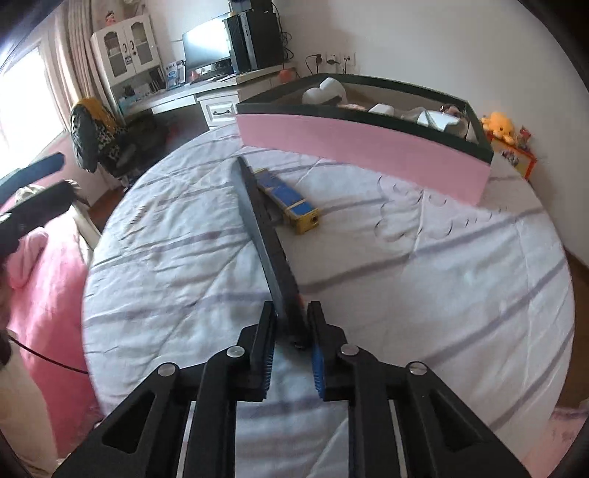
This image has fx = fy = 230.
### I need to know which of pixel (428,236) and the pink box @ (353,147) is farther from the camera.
the pink box @ (353,147)

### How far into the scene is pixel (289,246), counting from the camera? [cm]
15.2cm

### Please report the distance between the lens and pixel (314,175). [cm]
20.0cm

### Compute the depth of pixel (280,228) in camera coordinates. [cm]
16.4cm

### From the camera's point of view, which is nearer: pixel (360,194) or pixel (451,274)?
pixel (451,274)

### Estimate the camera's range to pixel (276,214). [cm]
17.2cm

